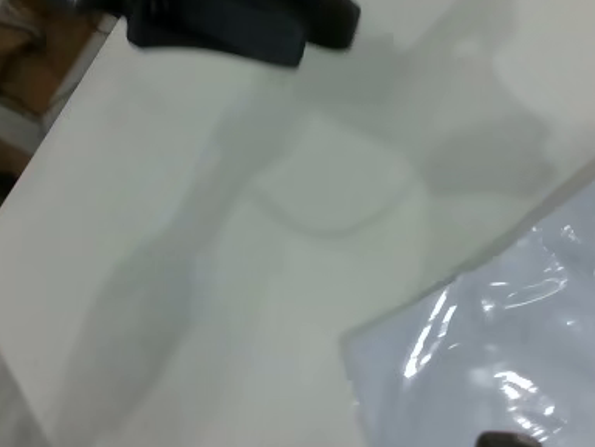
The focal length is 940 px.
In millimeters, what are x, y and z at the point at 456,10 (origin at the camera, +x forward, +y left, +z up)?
(563, -94, 126)

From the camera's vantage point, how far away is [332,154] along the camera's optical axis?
1.945 feet

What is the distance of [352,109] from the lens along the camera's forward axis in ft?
1.950

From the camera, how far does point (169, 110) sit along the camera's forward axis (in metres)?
0.728

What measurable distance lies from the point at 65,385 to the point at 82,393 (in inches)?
1.00

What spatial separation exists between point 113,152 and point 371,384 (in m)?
0.343

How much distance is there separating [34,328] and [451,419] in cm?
40.9

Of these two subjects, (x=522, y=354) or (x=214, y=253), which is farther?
(x=214, y=253)

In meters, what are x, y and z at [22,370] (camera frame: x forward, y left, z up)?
(0.755, 0.221, -0.118)

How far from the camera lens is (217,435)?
0.586 metres

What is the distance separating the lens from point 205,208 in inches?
26.01

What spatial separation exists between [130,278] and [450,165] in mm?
278

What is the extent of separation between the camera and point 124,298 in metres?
0.694

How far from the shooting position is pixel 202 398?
60.6 centimetres

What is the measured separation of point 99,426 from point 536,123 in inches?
14.54

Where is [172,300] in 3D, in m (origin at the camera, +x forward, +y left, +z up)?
(0.655, 0.087, -0.054)

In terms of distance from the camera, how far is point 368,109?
58.5 centimetres

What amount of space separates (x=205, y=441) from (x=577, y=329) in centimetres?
25.4

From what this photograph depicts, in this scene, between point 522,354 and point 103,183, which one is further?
point 103,183

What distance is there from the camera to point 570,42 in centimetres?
50.1
